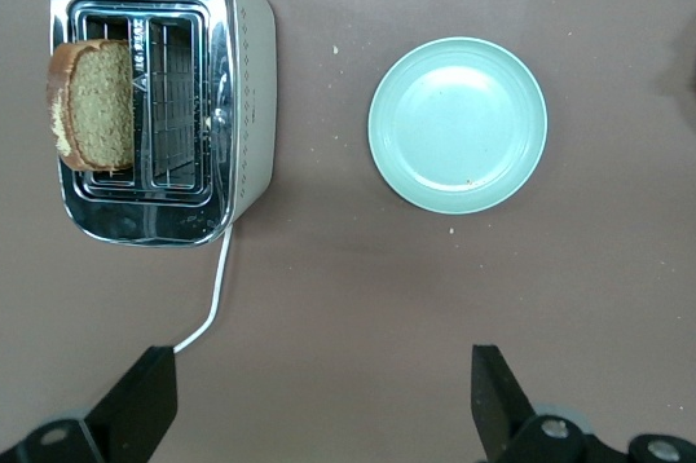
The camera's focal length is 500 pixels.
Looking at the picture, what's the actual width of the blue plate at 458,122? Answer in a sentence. The real width of the blue plate at 458,122 is roughly 19.8cm.
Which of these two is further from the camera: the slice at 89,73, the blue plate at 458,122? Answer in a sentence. Between the blue plate at 458,122 and the slice at 89,73, the one that lies farther from the camera is the blue plate.
